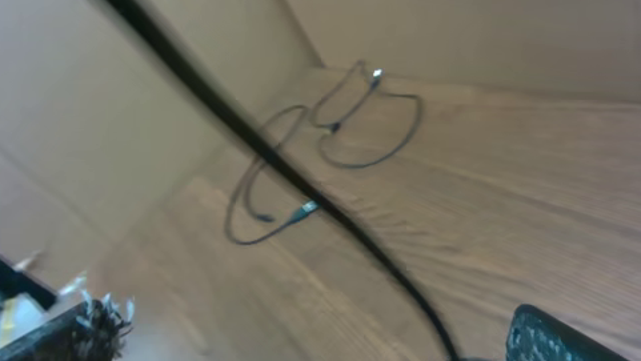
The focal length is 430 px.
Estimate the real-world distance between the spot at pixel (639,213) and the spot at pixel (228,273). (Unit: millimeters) 513
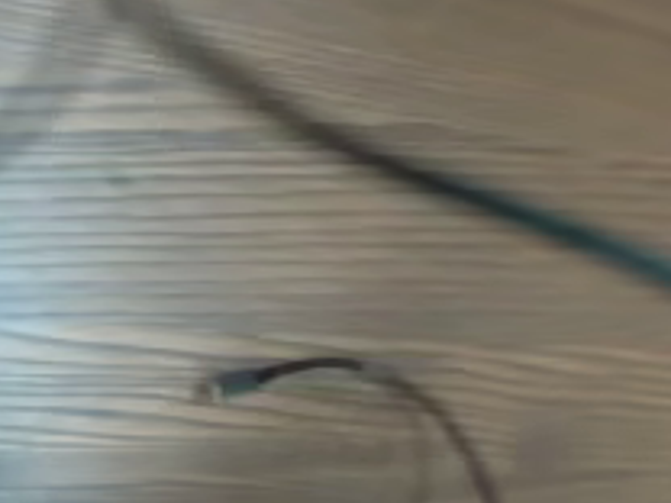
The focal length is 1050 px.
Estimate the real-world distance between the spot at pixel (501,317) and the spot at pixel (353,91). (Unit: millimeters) 152
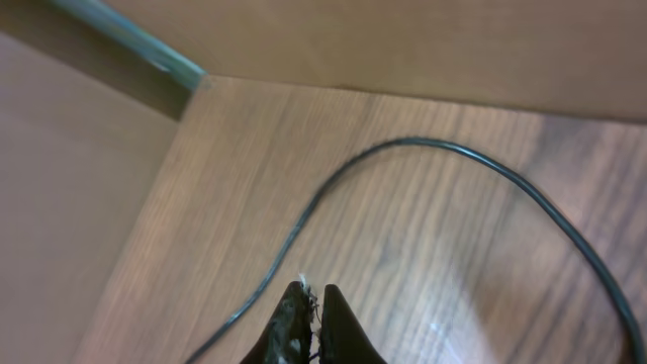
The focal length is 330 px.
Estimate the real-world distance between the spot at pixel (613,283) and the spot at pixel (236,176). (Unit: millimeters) 281
